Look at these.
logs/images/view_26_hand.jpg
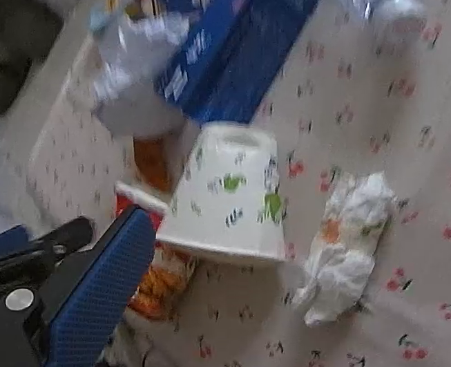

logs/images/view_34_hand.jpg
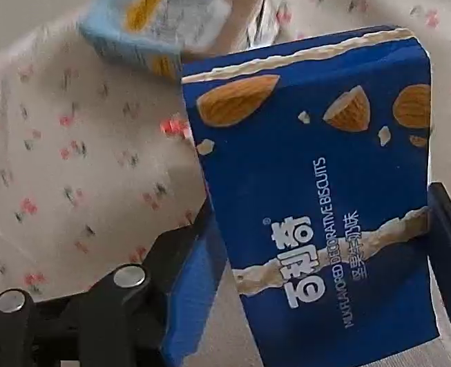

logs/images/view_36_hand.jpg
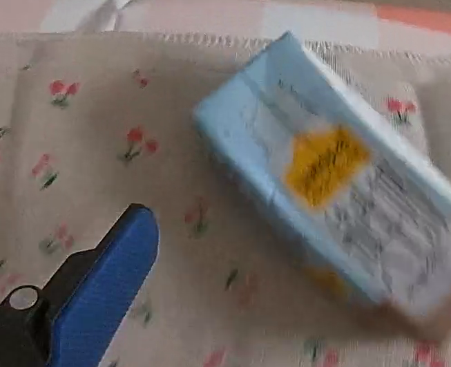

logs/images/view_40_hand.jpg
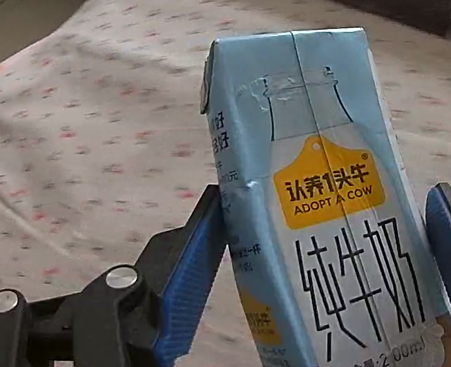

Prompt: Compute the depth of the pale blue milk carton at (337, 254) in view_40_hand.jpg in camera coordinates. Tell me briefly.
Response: The pale blue milk carton at (337, 254) in view_40_hand.jpg sits about 9.8 cm away.

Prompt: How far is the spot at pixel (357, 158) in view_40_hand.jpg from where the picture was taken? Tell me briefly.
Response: 10.4 cm or so.

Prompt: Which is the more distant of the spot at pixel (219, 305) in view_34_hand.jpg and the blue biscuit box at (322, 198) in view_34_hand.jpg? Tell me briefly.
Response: The spot at pixel (219, 305) in view_34_hand.jpg is more distant.

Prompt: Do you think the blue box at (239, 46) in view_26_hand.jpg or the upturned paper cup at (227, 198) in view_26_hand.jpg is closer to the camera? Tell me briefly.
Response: The upturned paper cup, it seems.

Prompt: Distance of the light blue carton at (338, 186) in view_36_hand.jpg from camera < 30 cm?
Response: Yes.

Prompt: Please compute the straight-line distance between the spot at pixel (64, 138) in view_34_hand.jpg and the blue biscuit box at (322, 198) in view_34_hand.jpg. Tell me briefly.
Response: Just about 20.1 cm.

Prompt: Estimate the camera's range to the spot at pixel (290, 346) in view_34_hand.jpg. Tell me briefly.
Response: It's about 11.1 cm away.

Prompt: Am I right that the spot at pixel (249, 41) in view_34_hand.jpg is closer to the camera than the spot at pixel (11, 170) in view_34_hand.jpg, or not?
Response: Yes.

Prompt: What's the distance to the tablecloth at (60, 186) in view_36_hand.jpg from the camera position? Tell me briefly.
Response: 17.2 cm, roughly.

